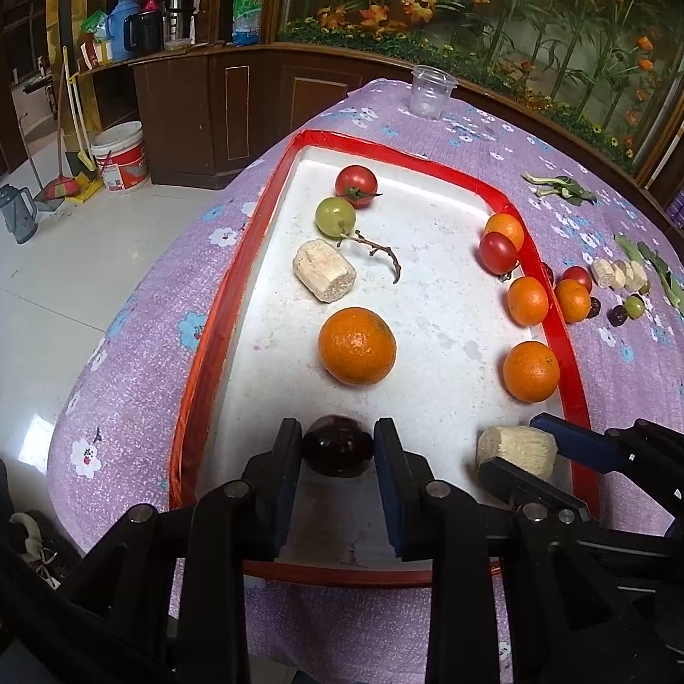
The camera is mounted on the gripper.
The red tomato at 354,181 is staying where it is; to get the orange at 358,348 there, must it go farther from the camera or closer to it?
farther

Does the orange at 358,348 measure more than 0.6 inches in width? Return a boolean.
true

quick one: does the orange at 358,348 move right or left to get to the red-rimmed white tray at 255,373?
left

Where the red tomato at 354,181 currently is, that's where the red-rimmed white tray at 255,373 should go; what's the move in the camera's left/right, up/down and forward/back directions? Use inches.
2 to the right, 5 up and 2 forward

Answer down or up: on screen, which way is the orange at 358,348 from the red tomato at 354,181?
down

